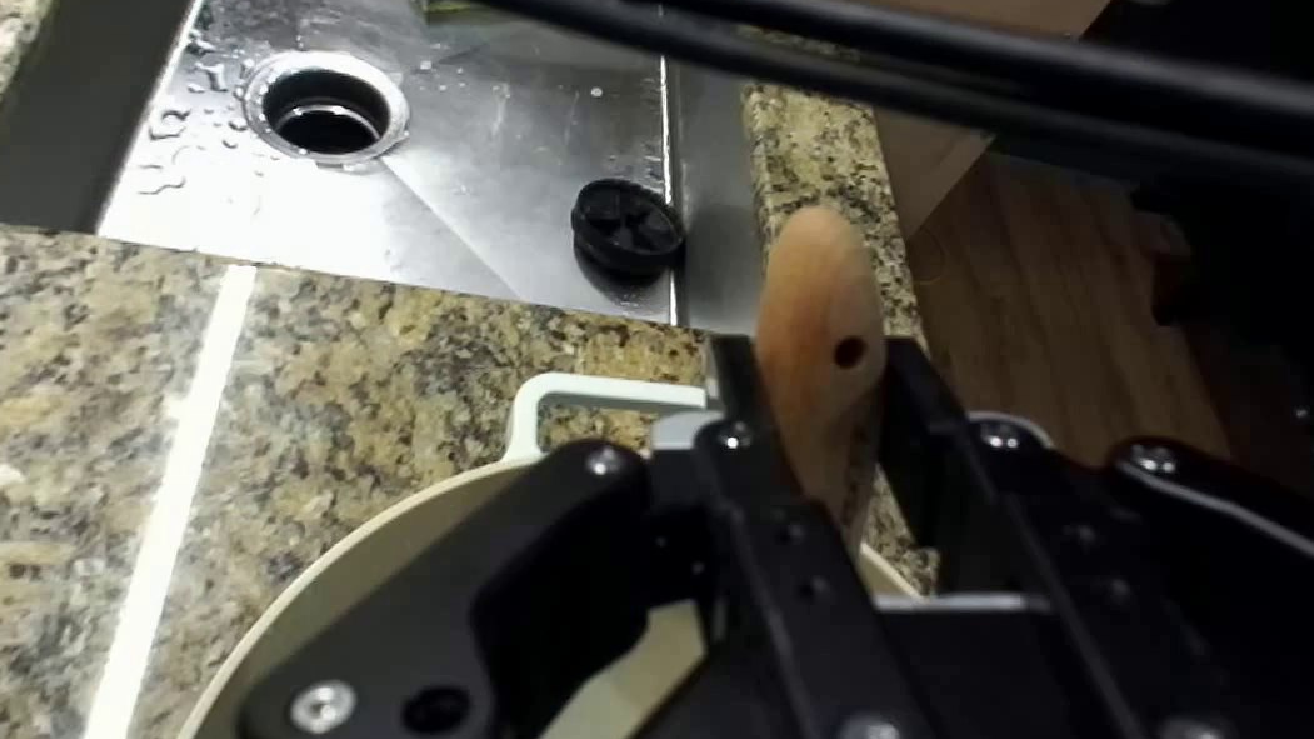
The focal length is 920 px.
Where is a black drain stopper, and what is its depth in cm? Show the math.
Location: (625, 223)
Endpoints: (574, 204), (678, 256)
Size in pixels = √((678 − 574)² + (256 − 204)²) = 116 px
Actual size ≈ 8.6 cm
Distance from the camera = focal length × actual size / size in pixels = 920 × 8.6 / 116 = 68.2 cm
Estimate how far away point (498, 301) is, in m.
0.447
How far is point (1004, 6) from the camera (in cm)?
121.8
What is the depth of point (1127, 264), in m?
2.045
